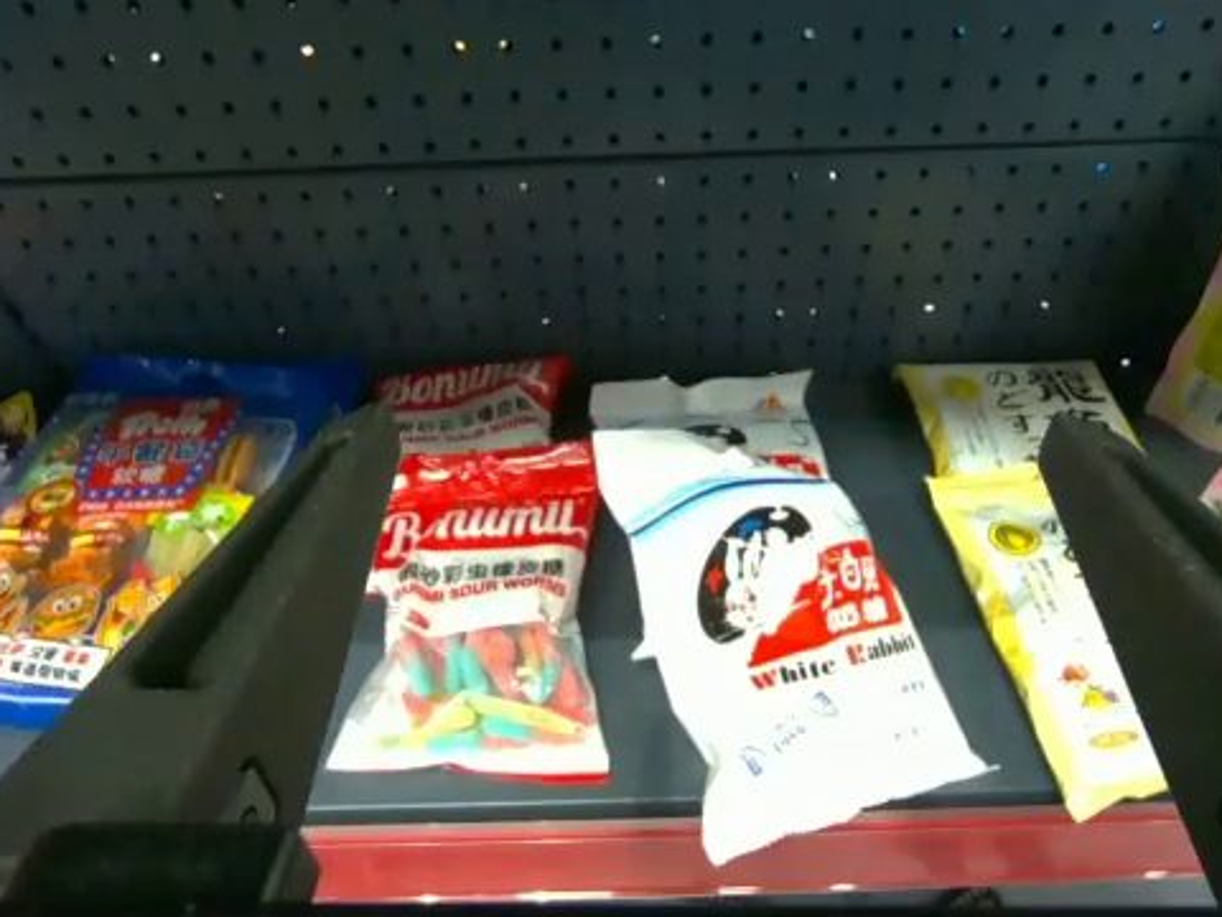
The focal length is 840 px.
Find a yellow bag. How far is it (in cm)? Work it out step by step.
Pixel: (996, 508)
Opposite edges: (981, 474), (1114, 800)
Size in the image = sqrt((1114 - 981)^2 + (800 - 474)^2) = 352 px
Actual size ≈ 16.2 cm
Distance from the camera = focal length * actual size / size in the image = 840 * 16.2 / 352 = 38.7 cm
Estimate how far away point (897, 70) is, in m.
0.367
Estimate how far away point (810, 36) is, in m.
0.356
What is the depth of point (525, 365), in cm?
46.4
